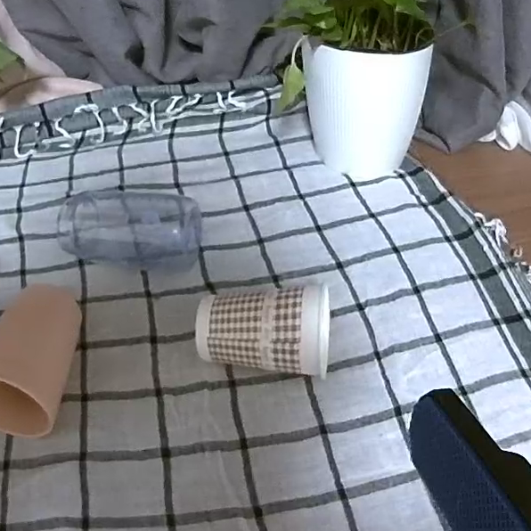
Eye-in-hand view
- Would you mind estimating how wide the houndstooth paper cup at x=278, y=330 is (inches)?
- ~2.2 inches
- How much length does the houndstooth paper cup at x=278, y=330 have (inches)?
- ~3.7 inches
